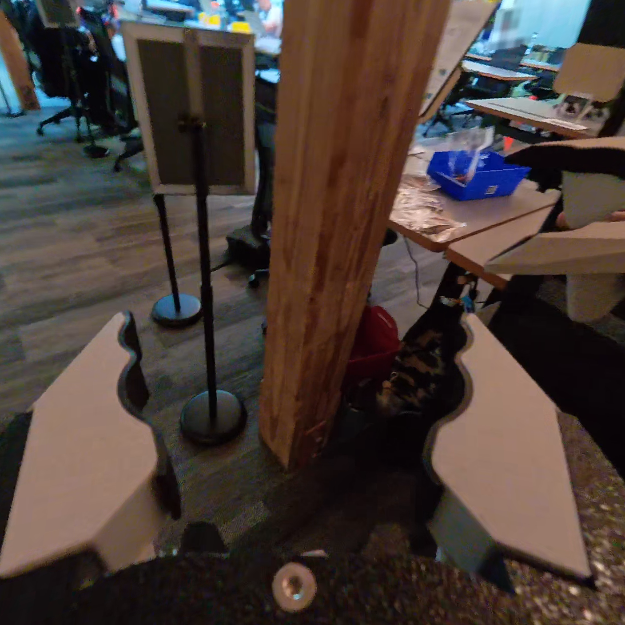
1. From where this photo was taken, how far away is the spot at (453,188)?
about 133.6 centimetres
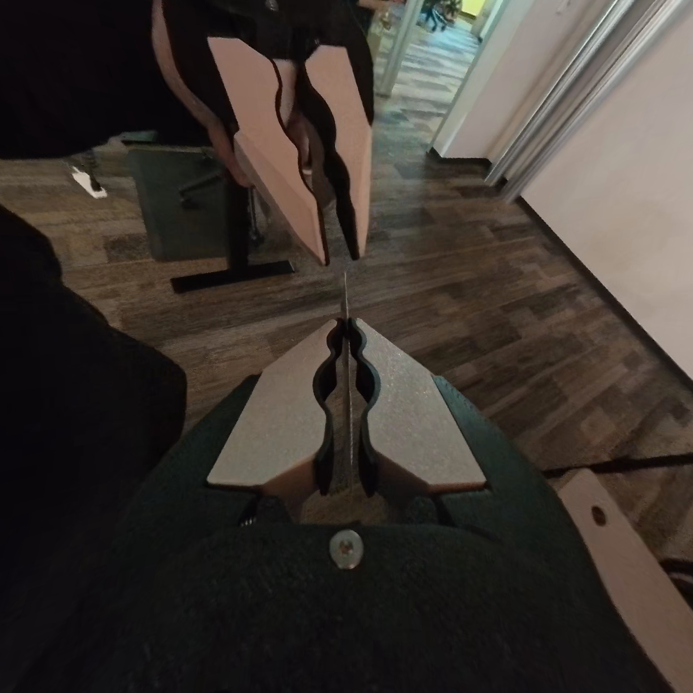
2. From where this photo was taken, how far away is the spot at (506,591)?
about 4.5 centimetres
